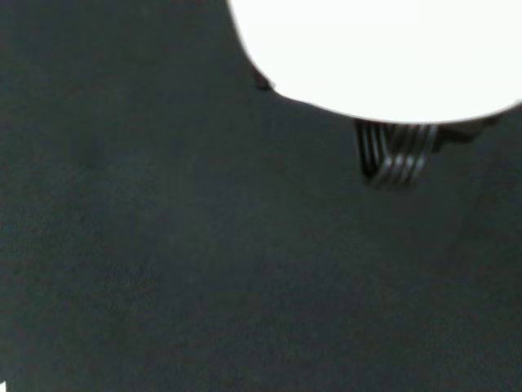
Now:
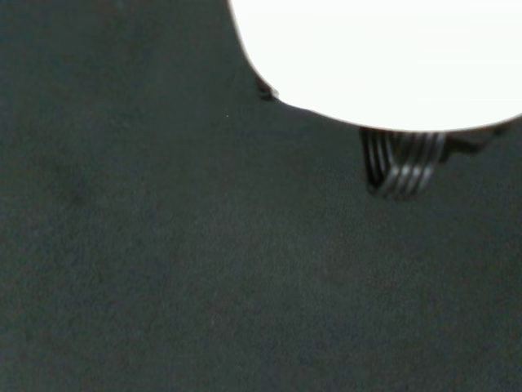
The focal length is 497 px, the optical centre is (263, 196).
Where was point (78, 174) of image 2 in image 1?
[94, 145]
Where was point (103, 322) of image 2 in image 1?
[99, 272]
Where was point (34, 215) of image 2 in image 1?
[54, 176]
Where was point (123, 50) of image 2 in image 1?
[142, 47]
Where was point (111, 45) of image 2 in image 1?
[133, 42]
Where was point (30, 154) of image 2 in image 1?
[57, 126]
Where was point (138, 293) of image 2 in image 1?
[131, 249]
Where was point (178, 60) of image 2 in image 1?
[185, 58]
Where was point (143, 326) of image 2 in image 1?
[131, 277]
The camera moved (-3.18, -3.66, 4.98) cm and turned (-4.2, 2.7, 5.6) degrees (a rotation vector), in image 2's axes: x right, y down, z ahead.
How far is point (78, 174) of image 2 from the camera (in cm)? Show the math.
In image 1: (94, 145)
Lens distortion: small
With the camera's turn undone = (94, 145) rotated by (4.2, -2.7, -5.6) degrees = (60, 125)
Disparity in y = 125 - 174 = -49 px
Pixels from centre = 125 - 196 = -71 px
Depth = (focal length * move down - pixels from centre * move ahead) / disparity = (497 * (-3.66) - (-71) * 4.98) / (-49) = (-1819.02 - (-353.58)) / (-49) = -1465.44 / (-49) = 29.9 cm
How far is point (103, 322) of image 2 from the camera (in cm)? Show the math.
In image 1: (99, 272)
Lens distortion: small
With the camera's turn undone = (99, 272) rotated by (4.2, -2.7, -5.6) degrees = (81, 253)
Disparity in y = 253 - 322 = -69 px
Pixels from centre = 253 - 196 = 57 px
Depth = (focal length * move down - pixels from centre * move ahead) / disparity = (497 * (-3.66) - 57 * 4.98) / (-69) = (-1819.02 - 283.86) / (-69) = -2102.88 / (-69) = 30.5 cm
